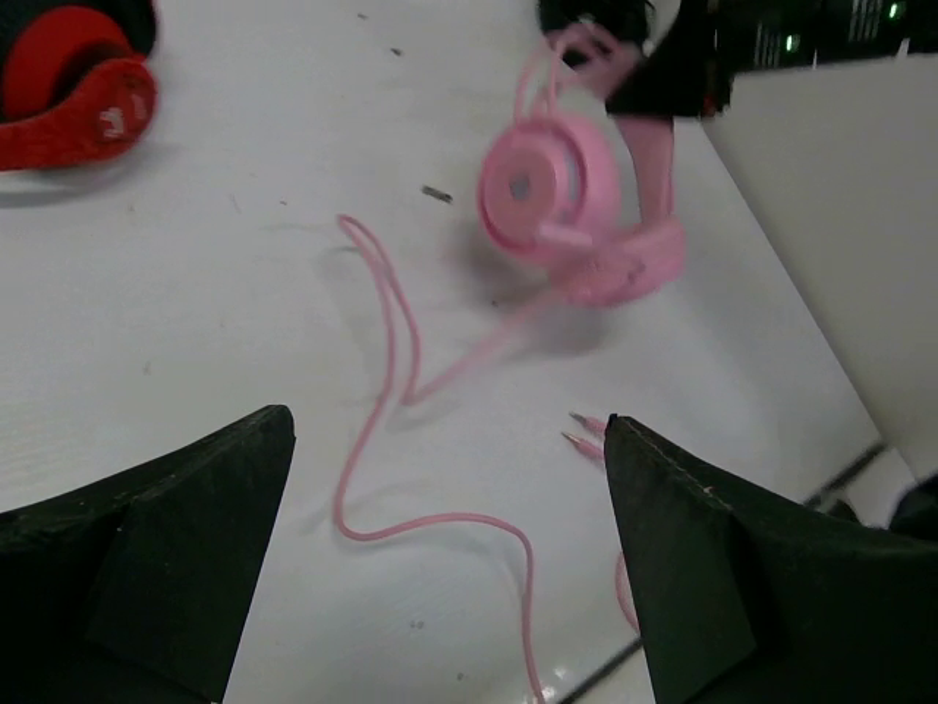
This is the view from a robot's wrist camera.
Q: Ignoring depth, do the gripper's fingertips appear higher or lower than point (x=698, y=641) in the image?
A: Higher.
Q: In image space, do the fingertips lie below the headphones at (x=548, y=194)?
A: Yes.
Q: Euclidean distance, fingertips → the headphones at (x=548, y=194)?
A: Approx. 0.281m.
